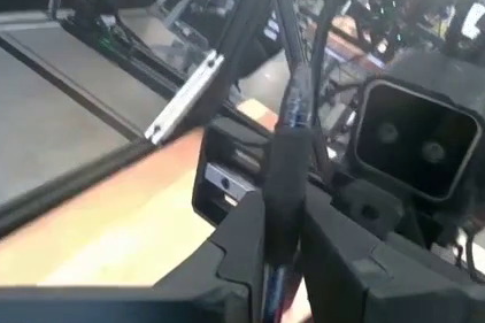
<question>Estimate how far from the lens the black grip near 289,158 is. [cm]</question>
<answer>10.1cm.</answer>
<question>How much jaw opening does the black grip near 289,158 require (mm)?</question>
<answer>11mm.</answer>
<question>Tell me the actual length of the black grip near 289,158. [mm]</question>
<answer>39mm.</answer>
